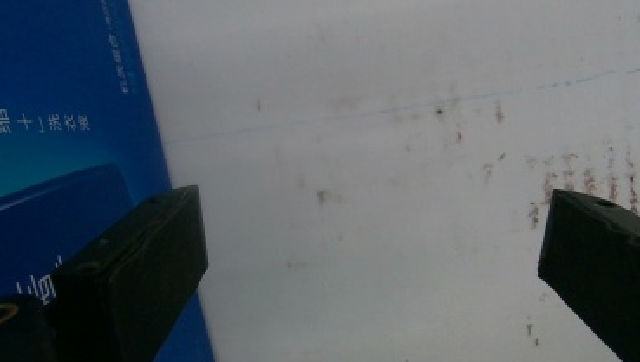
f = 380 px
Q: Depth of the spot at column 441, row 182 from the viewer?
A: Close to 202mm.
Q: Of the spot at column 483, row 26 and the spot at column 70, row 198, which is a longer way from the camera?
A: the spot at column 483, row 26
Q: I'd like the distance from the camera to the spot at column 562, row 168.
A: The spot at column 562, row 168 sits about 199mm away.
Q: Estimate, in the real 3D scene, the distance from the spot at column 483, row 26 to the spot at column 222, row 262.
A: It's about 187mm.
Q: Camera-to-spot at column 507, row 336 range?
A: Roughly 216mm from the viewpoint.
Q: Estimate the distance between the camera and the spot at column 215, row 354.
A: It's 221mm away.
